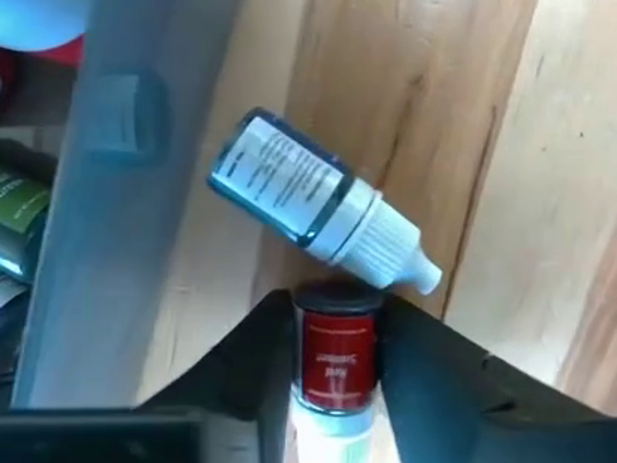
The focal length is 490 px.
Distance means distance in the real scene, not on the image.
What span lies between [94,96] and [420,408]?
80 millimetres

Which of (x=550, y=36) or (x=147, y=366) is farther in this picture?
(x=147, y=366)

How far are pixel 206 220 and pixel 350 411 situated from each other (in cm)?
4.6

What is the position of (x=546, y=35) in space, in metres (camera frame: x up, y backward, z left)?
(0.034, -0.085, -0.042)

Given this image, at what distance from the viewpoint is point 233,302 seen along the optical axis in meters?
0.10

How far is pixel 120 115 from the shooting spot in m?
0.09

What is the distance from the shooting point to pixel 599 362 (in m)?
0.10

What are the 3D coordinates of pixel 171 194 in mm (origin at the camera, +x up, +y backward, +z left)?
(7, -96, 27)

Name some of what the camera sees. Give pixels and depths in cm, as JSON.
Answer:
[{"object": "small bottle", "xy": [336, 353], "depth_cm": 8.6}, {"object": "blue-labelled bottle", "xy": [309, 197], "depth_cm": 7.8}, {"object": "grey bin", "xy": [103, 185], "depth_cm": 9.4}]

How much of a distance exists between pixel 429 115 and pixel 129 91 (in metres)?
0.06

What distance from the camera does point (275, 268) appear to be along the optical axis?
0.321ft

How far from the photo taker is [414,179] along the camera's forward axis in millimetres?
93

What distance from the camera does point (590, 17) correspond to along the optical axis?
0.275ft

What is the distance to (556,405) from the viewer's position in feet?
0.20

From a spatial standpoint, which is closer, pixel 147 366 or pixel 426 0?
pixel 426 0

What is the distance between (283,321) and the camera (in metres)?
0.09

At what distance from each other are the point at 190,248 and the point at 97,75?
37 mm
